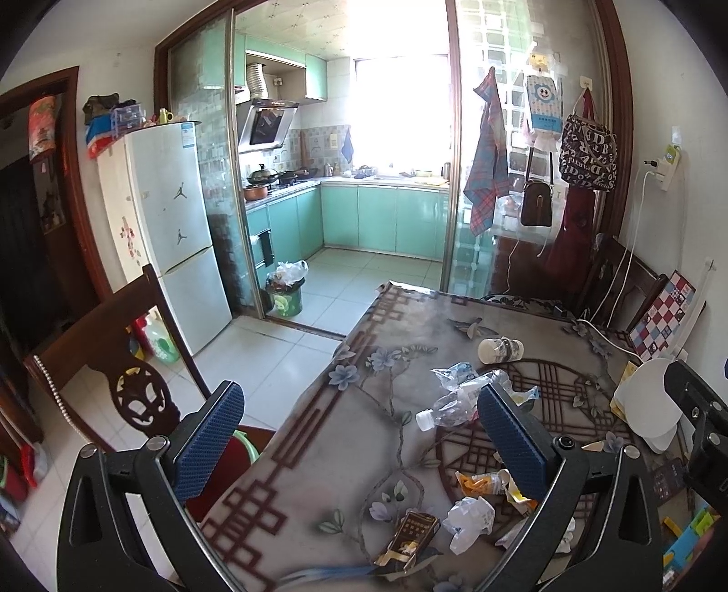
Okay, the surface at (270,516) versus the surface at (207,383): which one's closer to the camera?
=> The surface at (270,516).
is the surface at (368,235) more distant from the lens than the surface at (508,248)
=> Yes.
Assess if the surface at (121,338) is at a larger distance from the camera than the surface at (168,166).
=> No.
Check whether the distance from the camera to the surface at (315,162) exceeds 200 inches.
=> No.
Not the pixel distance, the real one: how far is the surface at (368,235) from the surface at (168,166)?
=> Approx. 80.3 inches.
